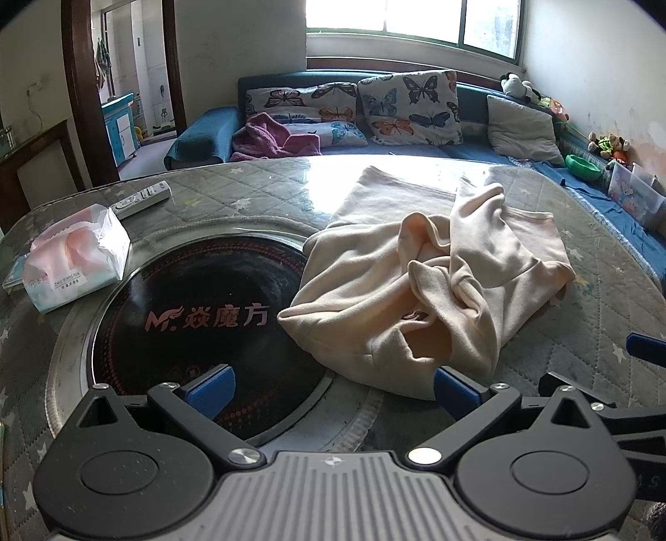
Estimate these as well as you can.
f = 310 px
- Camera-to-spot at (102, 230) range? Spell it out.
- twenty-four centimetres
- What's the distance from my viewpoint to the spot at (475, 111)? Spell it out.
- one hundred seventy-one centimetres
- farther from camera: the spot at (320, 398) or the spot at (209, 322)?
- the spot at (209, 322)
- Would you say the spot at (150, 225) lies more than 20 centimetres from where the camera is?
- yep
